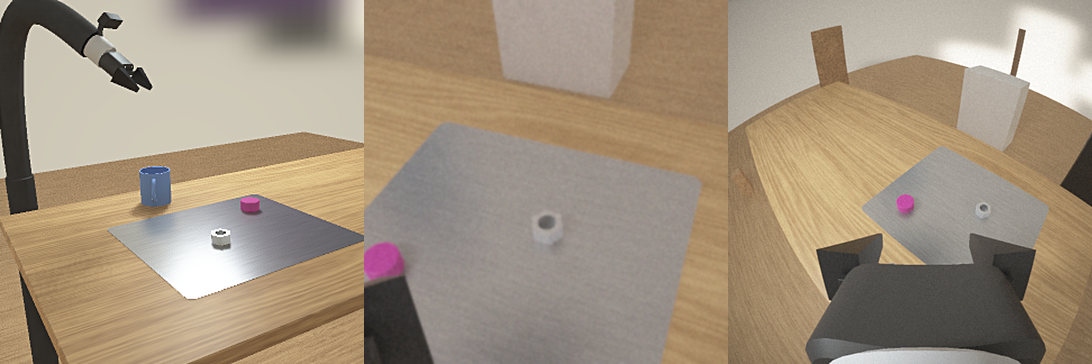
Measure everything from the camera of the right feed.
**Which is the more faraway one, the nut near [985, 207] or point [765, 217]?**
Point [765, 217] is the farther one.

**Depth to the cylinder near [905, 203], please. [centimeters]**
Roughly 53.4 cm from the viewpoint.

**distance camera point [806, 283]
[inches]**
It's 47.4 in away.

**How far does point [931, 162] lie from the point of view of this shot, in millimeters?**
Roughly 675 mm.

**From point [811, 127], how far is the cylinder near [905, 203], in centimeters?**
66.1 cm

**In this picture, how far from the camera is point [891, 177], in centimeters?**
Somewhere near 63.3 cm.

